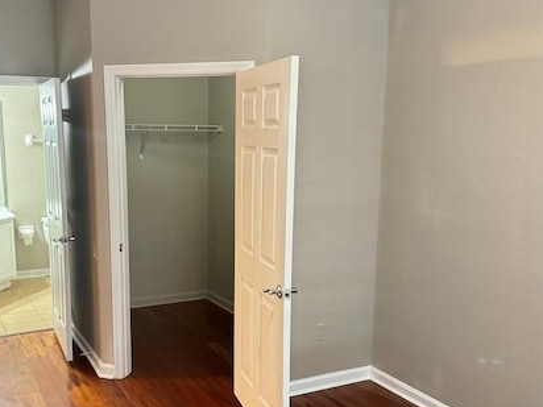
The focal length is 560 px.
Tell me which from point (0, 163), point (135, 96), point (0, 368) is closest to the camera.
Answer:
point (0, 368)

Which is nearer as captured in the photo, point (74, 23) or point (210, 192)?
point (74, 23)

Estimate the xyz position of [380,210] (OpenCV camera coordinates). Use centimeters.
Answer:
(71, 5, 376)

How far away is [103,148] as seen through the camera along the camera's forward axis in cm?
349

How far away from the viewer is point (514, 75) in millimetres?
2905

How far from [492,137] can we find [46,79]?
319cm

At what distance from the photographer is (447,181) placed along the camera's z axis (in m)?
3.28

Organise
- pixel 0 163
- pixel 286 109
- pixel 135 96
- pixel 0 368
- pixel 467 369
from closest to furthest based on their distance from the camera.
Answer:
pixel 286 109, pixel 467 369, pixel 0 368, pixel 135 96, pixel 0 163

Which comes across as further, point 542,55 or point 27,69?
point 27,69

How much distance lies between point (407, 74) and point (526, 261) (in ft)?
4.31

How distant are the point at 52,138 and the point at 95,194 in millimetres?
658

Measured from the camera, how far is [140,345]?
4.33 meters

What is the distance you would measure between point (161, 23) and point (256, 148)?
106cm

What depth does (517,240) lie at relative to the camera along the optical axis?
9.57 ft

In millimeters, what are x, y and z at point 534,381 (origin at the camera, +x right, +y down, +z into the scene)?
(1299, 887, 2876)

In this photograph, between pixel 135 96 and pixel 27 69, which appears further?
pixel 135 96

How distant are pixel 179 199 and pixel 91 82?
213 cm

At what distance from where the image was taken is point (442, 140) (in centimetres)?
331

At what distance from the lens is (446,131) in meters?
3.28

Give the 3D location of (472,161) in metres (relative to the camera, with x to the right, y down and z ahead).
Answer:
(1.07, -0.22, 3.14)

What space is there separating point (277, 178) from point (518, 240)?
1255 millimetres

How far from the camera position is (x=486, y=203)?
10.1 feet

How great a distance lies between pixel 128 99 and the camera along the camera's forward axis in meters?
5.15
